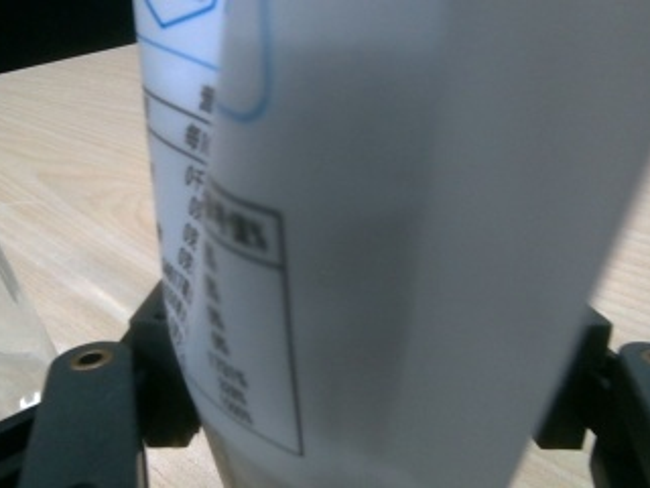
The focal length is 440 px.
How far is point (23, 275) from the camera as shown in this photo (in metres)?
0.21

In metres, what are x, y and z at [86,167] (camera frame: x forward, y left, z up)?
(0.303, 0.168, 0.054)

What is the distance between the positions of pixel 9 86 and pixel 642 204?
586 millimetres

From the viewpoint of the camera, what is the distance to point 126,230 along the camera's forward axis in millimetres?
237

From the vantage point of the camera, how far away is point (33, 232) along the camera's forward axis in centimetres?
23.7

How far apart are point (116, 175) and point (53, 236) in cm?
7.4

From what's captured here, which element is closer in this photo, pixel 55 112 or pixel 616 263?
pixel 616 263

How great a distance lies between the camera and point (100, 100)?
423 mm

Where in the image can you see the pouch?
(405, 224)

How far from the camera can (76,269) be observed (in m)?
0.21

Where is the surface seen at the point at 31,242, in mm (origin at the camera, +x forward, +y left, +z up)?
(228, 157, 1)

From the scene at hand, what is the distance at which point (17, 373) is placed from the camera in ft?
0.38

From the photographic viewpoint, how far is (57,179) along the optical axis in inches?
11.36

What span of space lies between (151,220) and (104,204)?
40 mm

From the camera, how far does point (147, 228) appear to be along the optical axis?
0.24 m

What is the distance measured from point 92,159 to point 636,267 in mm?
337
